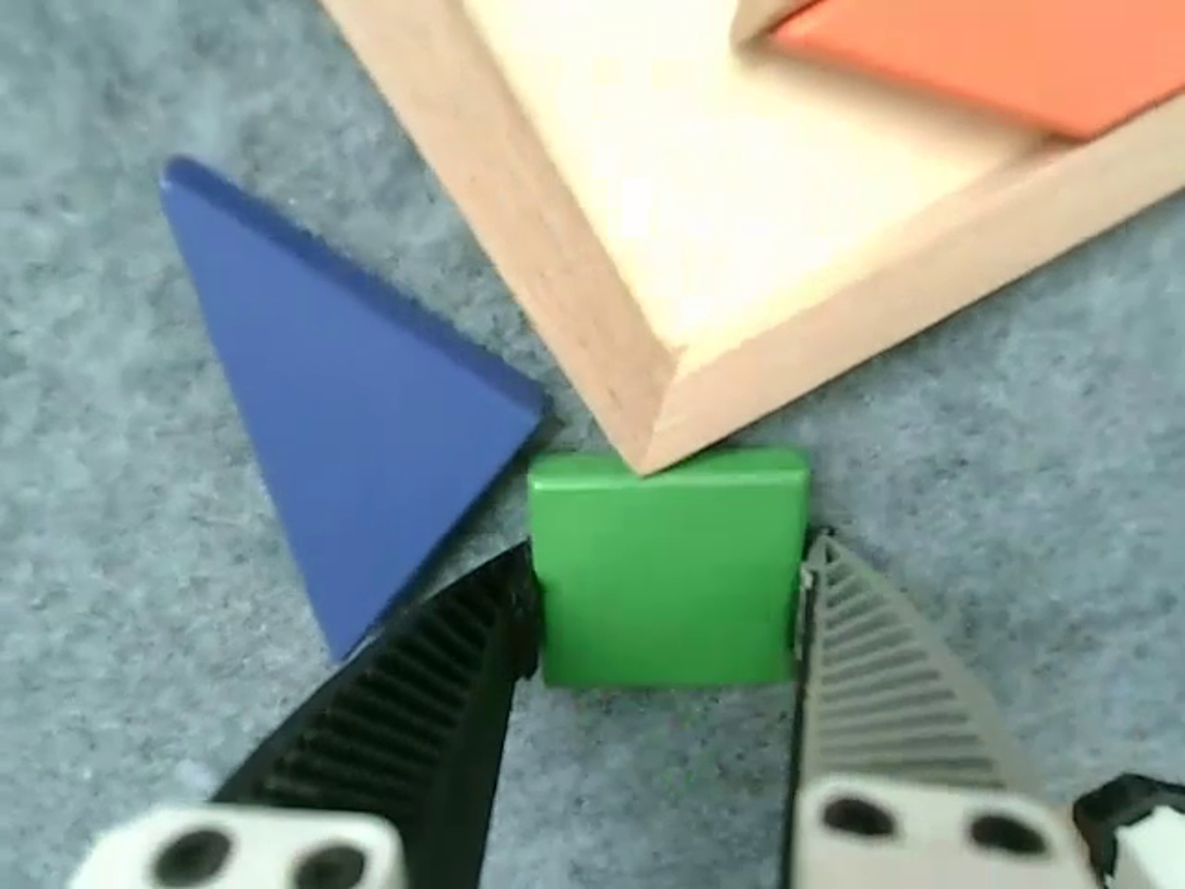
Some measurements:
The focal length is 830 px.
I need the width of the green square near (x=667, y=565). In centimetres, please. 3.4 cm
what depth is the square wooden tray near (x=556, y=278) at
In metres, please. 0.091 m
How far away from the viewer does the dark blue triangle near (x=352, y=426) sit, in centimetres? 9.5 cm
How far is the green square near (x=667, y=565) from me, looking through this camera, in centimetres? 10.7 cm
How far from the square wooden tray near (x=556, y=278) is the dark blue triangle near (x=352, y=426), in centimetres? 2.9 cm
